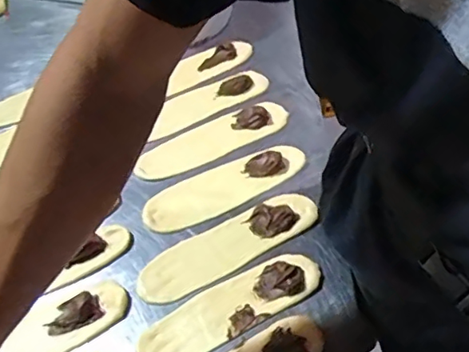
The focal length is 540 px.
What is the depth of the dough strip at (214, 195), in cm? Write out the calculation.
Edge pixels: (142, 221), (305, 157)
Actual span ~ 21.7 cm
Apparent span = sqrt((305 - 142)**2 + (221 - 157)**2) = 175 px
Depth = focal length * actual span / apparent span = 540 * 21.7 / 175 = 67.0 cm
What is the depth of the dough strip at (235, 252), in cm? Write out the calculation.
Edge pixels: (137, 293), (315, 204)
Actual span ~ 22.9 cm
Apparent span = sqrt((315 - 137)**2 + (293 - 204)**2) = 199 px
Depth = focal length * actual span / apparent span = 540 * 22.9 / 199 = 62.1 cm
